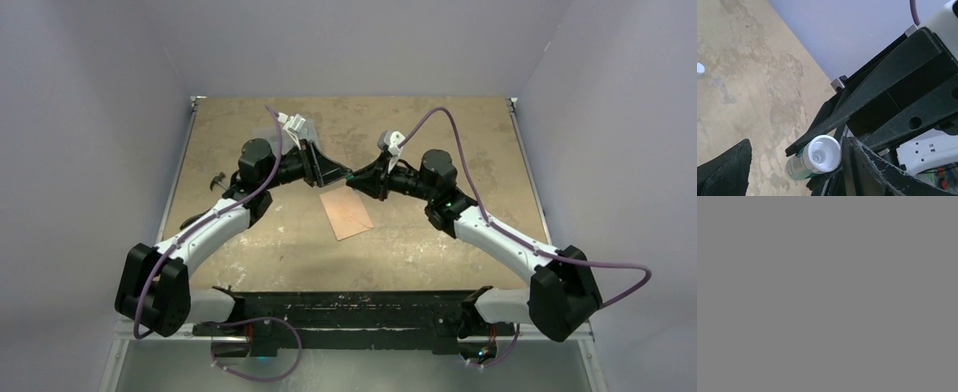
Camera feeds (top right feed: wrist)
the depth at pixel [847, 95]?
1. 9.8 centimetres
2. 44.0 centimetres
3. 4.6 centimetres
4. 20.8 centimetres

4. 20.8 centimetres

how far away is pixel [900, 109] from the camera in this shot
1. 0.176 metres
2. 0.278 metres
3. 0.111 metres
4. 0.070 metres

1. 0.176 metres

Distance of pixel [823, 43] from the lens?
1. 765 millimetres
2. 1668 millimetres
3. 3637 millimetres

1. 765 millimetres

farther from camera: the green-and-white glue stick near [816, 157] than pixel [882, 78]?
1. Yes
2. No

2. No

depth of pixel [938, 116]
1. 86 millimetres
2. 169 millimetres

2. 169 millimetres

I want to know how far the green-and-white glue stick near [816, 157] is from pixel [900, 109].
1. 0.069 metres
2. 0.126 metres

1. 0.069 metres

